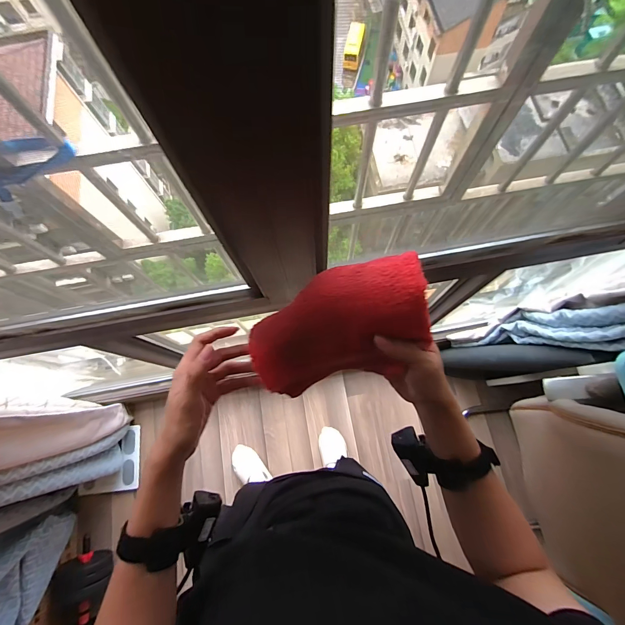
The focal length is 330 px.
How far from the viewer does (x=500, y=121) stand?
21.52 inches

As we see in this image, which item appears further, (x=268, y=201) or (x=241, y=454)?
(x=241, y=454)

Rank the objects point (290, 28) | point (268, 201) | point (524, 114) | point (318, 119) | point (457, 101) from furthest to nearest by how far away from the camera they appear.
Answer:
point (524, 114) > point (457, 101) > point (268, 201) > point (318, 119) > point (290, 28)

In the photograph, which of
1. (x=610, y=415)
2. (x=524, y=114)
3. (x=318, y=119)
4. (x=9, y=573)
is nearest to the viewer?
(x=318, y=119)

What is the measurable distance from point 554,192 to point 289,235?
840 mm

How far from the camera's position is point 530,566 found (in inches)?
13.51

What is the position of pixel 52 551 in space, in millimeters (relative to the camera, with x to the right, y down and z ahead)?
(-947, 869, 1195)

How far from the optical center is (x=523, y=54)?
0.44m

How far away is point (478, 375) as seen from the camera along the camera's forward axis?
141.2cm

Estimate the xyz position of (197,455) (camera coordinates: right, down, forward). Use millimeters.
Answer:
(-495, 611, 1407)

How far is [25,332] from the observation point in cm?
51.0

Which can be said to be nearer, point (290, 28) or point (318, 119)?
point (290, 28)

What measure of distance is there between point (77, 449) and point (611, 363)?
60.48 inches

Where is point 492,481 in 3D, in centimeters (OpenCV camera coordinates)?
(19.9, 18.7, 36.3)

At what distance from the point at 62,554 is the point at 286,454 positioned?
908 millimetres

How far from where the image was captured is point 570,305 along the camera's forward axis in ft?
3.15

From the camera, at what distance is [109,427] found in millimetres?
1187

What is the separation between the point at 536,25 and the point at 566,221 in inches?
21.52

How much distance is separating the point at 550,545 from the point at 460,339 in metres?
0.68

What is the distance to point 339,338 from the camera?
0.30 metres

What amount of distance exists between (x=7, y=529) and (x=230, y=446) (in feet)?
2.48

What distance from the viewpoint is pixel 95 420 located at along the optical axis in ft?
3.50
